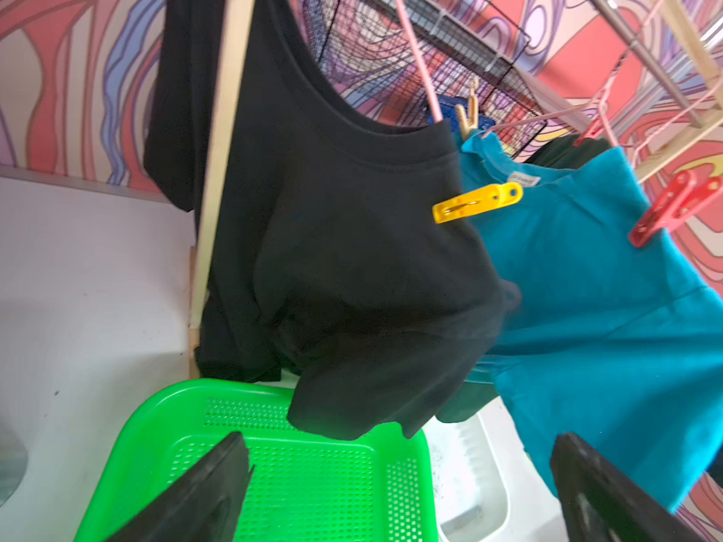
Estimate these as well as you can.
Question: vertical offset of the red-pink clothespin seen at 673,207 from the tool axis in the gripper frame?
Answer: up: 35mm

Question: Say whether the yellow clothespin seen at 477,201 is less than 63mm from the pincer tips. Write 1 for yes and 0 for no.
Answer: 0

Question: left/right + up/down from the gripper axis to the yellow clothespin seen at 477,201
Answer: right: 49mm, up: 40mm

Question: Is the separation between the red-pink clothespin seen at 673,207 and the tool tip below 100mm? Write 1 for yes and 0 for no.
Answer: 0

